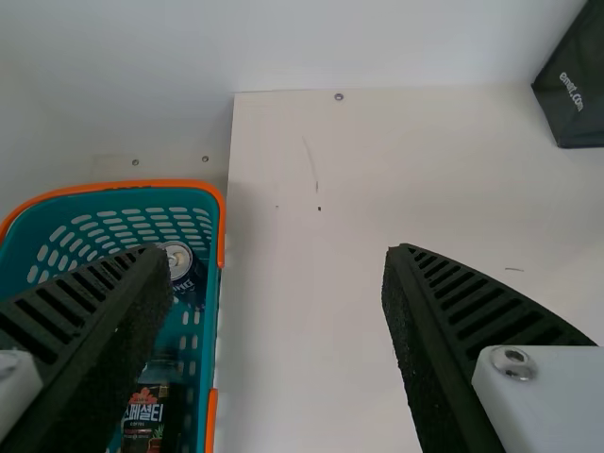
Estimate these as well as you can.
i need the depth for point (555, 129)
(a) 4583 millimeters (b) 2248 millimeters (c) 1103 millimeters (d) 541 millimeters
(d) 541 millimeters
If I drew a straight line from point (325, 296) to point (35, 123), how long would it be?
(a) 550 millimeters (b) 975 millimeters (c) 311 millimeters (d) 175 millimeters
(a) 550 millimeters
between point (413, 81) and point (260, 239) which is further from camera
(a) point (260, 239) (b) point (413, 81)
(b) point (413, 81)
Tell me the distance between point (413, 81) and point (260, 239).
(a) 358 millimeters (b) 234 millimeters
(a) 358 millimeters
